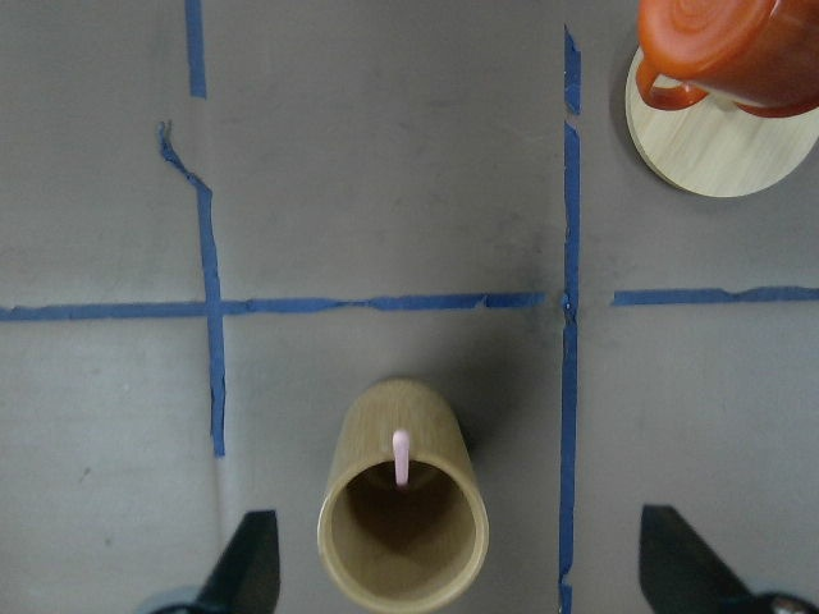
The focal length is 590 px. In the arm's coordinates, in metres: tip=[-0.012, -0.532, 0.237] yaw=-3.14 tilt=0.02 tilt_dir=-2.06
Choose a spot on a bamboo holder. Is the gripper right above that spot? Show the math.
Bamboo holder: at (397, 416)
Spot straight below the gripper: (427, 368)
Error right in the picture ~ -0.019 m
Error up in the picture ~ -0.012 m
Picture right, in the arm's axes = (cos(yaw), sin(yaw)) = (cos(-3.14), sin(-3.14)) = (-1.000, -0.002)
Picture up, in the arm's axes = (-sin(yaw), cos(yaw)) = (0.002, -1.000)
Move = error right * picture right + error up * picture up = -0.019 * (-1.000, -0.002) + (-0.012) * (0.002, -1.000) = (0.019, 0.012) m
Goal = tip + move = (-0.012, -0.532) + (0.019, 0.012) = (0.007, -0.520) m
Length of the move = sqrt(0.019**2 + 0.012**2) = 0.022 m
Lined up (within 0.02 m)? 0.022 >= 0.02, so no
